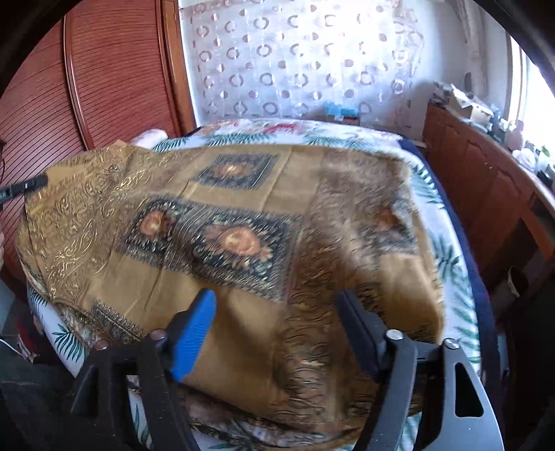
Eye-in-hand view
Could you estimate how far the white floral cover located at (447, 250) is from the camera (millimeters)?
132
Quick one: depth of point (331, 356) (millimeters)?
89
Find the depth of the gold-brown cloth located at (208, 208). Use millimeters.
176
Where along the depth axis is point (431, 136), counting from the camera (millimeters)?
1380
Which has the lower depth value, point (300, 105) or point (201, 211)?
point (201, 211)
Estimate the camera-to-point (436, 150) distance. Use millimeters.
1324
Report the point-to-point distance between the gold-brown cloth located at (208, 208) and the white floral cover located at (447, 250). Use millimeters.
206
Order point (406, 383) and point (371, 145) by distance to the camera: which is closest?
point (406, 383)
